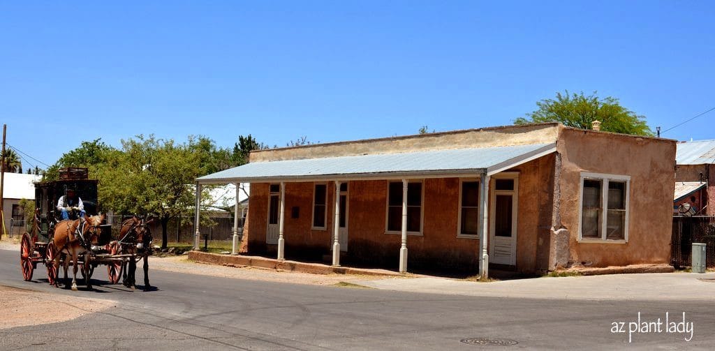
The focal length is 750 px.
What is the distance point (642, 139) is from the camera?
22234mm

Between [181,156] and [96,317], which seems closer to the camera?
[96,317]

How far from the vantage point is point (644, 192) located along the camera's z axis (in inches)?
877

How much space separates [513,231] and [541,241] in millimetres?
975

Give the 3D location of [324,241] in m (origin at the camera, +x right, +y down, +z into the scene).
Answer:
(-1.24, 2.48, 27.88)

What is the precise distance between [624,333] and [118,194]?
2753 cm

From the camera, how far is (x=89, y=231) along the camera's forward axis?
15008 millimetres

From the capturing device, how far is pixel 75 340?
9062 millimetres

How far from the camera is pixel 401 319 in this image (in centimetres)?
1127

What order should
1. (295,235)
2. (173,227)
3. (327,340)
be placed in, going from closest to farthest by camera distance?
(327,340) → (295,235) → (173,227)

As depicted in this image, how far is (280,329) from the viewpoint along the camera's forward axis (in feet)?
33.1

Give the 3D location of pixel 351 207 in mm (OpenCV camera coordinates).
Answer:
(-211, 1141, 26547)

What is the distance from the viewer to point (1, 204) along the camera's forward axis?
1838 inches

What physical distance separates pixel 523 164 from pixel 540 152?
1192mm

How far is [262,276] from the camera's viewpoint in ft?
73.3

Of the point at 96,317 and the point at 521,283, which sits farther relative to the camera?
the point at 521,283

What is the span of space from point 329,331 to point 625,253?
14528mm

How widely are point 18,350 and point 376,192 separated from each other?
17662mm

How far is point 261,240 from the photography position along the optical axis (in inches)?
1234

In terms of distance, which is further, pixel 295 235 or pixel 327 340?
pixel 295 235

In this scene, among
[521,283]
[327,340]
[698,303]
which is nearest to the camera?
[327,340]

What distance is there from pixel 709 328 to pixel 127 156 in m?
30.1

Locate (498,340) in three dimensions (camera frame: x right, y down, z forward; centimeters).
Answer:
(175, 206, 931)
